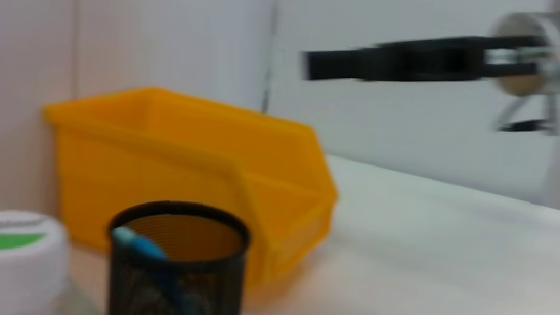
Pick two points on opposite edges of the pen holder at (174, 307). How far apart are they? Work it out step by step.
Real span: about 7.3 cm
Edge pixels: (110, 297), (241, 300)
Span in the image = sqrt((241 - 110)^2 + (300 - 297)^2) = 131 px
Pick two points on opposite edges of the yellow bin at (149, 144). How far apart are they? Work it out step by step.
Real span: about 23.9 cm
Edge pixels: (57, 154), (330, 221)
Span in the image = sqrt((330 - 57)^2 + (221 - 154)^2) = 281 px
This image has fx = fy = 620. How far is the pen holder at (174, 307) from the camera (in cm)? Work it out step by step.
Depth = focal length * real span / span in the image = 620 * 7.3 / 131 = 34.5 cm
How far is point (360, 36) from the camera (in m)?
0.863
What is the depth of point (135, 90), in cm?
61.6
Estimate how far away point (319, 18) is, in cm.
87.8
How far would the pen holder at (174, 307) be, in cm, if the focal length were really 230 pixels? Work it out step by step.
Depth = focal length * real span / span in the image = 230 * 7.3 / 131 = 12.8 cm
